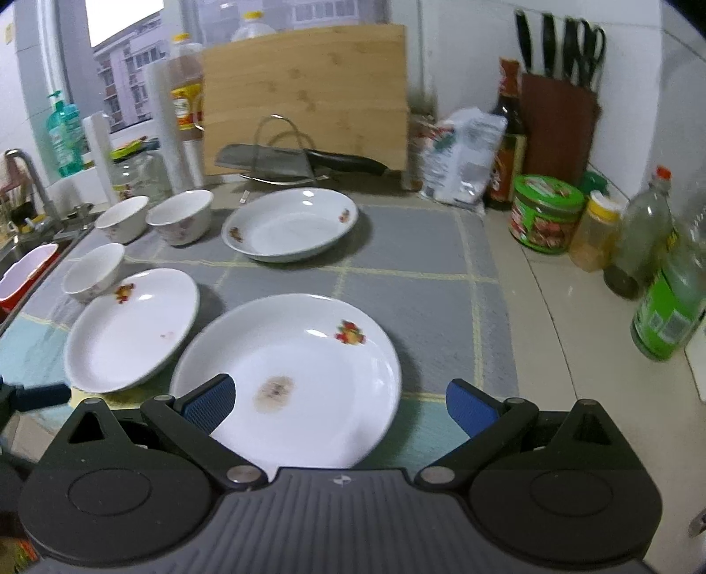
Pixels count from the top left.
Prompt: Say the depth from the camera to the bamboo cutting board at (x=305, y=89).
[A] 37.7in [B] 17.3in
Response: [B]

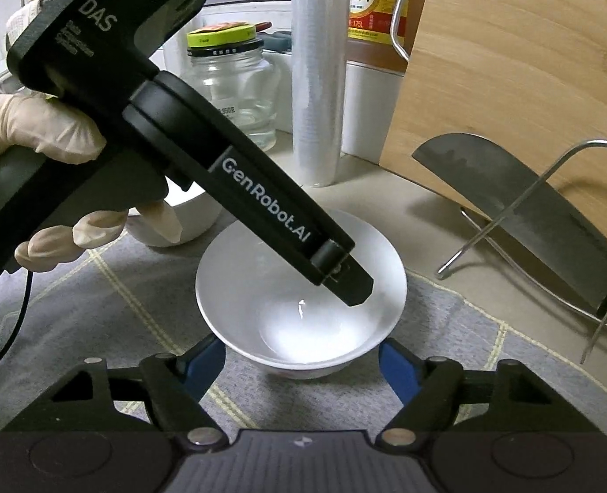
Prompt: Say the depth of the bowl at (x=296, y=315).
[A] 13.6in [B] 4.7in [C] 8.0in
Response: [C]

